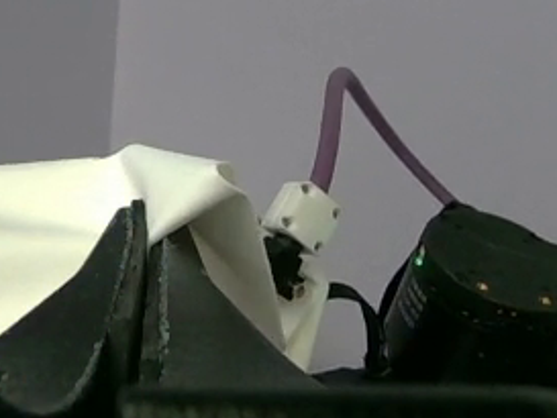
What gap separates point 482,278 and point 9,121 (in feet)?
2.118

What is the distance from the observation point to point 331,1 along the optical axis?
2.491 feet

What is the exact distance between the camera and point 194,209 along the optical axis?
0.143 metres

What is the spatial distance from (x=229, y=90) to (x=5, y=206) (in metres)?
0.699

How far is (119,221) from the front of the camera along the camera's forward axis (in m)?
0.136

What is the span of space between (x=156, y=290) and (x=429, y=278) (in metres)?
0.198

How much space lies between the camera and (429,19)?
2.367 ft

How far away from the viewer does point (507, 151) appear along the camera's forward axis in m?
0.739

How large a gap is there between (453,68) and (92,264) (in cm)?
65.7

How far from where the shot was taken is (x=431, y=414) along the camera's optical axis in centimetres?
3.5

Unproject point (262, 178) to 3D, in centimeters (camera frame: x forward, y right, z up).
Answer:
(89.1, -2.0, 3.5)

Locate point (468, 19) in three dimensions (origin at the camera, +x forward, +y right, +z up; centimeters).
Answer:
(70.4, 16.4, 16.6)

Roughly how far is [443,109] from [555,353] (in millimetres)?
479

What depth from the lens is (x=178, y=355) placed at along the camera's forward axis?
0.083 meters

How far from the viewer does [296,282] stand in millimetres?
275

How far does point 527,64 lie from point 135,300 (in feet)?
2.139

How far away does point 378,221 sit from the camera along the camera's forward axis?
83.8 centimetres

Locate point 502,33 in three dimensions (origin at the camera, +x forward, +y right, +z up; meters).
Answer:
(0.695, 0.190, 0.151)
